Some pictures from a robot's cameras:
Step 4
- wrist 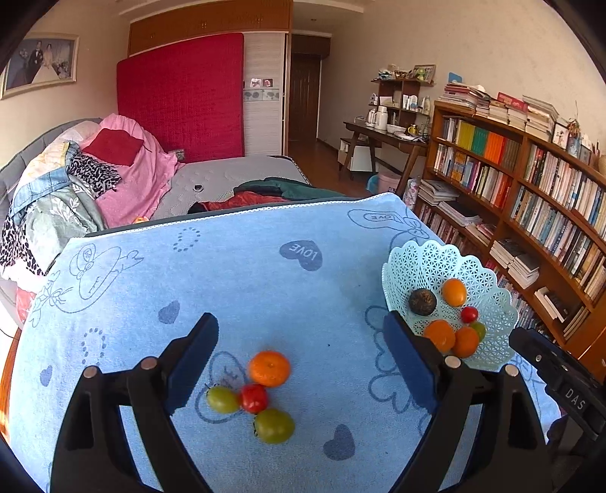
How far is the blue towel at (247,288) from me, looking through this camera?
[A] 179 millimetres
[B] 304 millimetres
[B] 304 millimetres
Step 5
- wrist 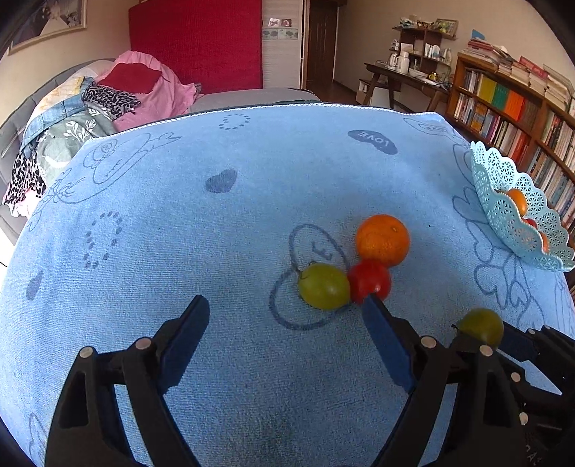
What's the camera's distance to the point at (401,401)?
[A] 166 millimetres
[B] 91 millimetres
[B] 91 millimetres
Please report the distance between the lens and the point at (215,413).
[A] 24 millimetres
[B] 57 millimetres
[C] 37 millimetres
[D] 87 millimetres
[D] 87 millimetres
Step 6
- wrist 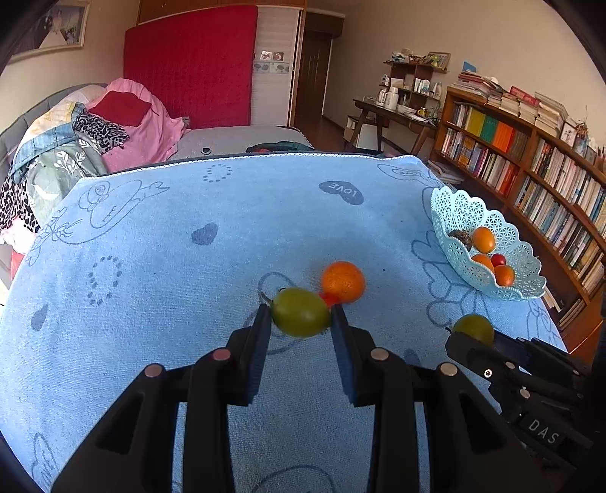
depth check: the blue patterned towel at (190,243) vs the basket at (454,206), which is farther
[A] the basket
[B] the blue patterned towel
[A] the basket
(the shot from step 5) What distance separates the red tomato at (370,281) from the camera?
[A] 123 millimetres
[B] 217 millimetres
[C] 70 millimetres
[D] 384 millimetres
[A] 123 millimetres
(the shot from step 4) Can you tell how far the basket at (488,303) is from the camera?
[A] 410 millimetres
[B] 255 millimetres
[B] 255 millimetres
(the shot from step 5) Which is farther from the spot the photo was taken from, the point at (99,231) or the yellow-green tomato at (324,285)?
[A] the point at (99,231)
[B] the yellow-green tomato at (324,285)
[A] the point at (99,231)
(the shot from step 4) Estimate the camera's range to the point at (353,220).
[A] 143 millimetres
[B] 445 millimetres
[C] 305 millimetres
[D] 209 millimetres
[B] 445 millimetres
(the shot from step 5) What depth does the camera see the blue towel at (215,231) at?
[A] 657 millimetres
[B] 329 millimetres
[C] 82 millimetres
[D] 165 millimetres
[D] 165 millimetres
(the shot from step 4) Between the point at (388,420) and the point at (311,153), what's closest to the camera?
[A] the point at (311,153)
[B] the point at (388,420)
[B] the point at (388,420)
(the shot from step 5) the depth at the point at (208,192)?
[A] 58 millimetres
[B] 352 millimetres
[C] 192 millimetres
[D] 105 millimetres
[C] 192 millimetres
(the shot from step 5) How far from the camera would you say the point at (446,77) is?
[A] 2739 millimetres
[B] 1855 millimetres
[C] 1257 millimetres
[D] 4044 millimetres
[C] 1257 millimetres
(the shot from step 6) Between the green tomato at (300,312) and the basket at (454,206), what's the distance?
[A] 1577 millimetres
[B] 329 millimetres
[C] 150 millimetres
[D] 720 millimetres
[B] 329 millimetres
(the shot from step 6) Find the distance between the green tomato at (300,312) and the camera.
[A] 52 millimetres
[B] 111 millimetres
[B] 111 millimetres
